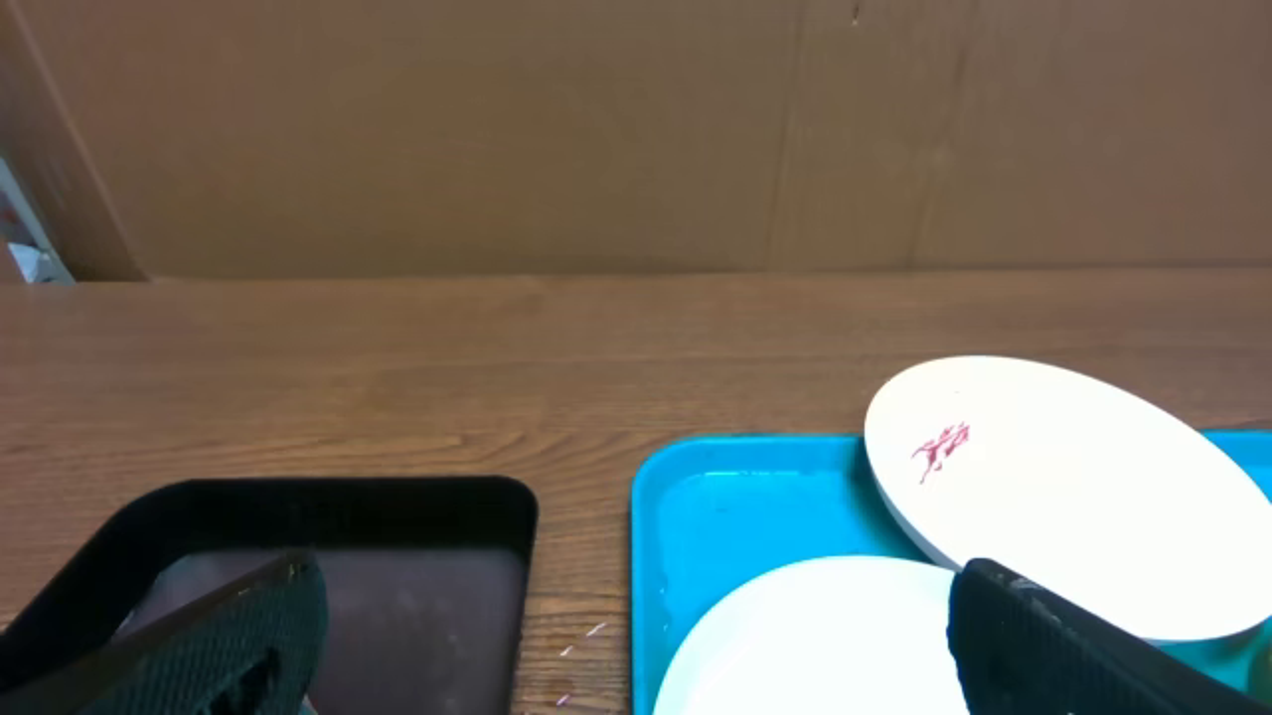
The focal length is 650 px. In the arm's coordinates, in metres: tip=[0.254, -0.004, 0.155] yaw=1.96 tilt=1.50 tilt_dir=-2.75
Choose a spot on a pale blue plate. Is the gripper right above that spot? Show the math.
Pale blue plate: pixel (835, 636)
Where the gripper would land: below the picture
Gap right in the picture ≈ 0.085 m
Gap up in the picture ≈ 0.108 m
Picture right, in the arm's axes = (cos(yaw), sin(yaw)) = (cos(1.96), sin(1.96)) = (-0.379, 0.925)
Picture up, in the arm's axes = (-sin(yaw), cos(yaw)) = (-0.925, -0.379)
Move = gap right × picture right + gap up × picture up = 0.085 × (-0.379, 0.925) + 0.108 × (-0.925, -0.379) = (-0.132, 0.038) m
New position = tip + move = (0.254, -0.004) + (-0.132, 0.038) = (0.122, 0.034) m
Length of the move = √((-0.132)² + 0.038²) = 0.137 m
Lined up (within 0.02 m)? 0.137 ≥ 0.02, so no
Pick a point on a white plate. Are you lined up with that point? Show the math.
White plate: pixel (1076, 495)
Where the gripper would land: below the picture
Gap right in the picture ≈ 0.235 m
Gap up in the picture ≈ 0.193 m
Picture right, in the arm's axes = (cos(yaw), sin(yaw)) = (cos(1.96), sin(1.96)) = (-0.379, 0.925)
Picture up, in the arm's axes = (-sin(yaw), cos(yaw)) = (-0.925, -0.379)
Move = gap right × picture right + gap up × picture up = 0.235 × (-0.379, 0.925) + 0.193 × (-0.925, -0.379) = (-0.268, 0.144) m
New position = tip + move = (0.254, -0.004) + (-0.268, 0.144) = (-0.014, 0.140) m
Length of the move = √((-0.268)² + 0.144²) = 0.304 m
Lined up (within 0.02 m)? 0.304 ≥ 0.02, so no
